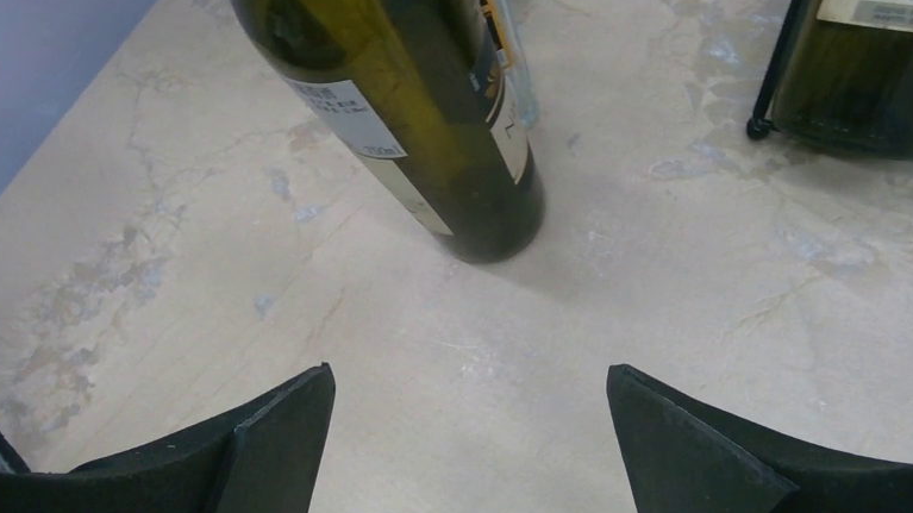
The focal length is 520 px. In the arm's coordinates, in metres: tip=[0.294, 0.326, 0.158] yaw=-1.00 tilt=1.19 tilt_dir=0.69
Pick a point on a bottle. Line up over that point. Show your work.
Bottle: at (366, 26)
Where the gripper would land: (553, 427)
Offset right in the picture ~ -0.017 m
Offset up in the picture ~ 0.094 m
Picture right, in the arm's axes = (cos(yaw), sin(yaw)) = (cos(-1.00), sin(-1.00)) = (0.540, -0.841)
Picture up, in the arm's axes = (-sin(yaw), cos(yaw)) = (0.841, 0.540)
Move = offset right * picture right + offset up * picture up = -0.017 * (0.540, -0.841) + 0.094 * (0.841, 0.540) = (0.070, 0.065) m
Goal = tip + move = (0.294, 0.326) + (0.070, 0.065) = (0.364, 0.391) m
Distance to move = sqrt(0.070**2 + 0.065**2) = 0.096 m
Lined up before moving (within 0.02 m)? 0.096 >= 0.02, so no
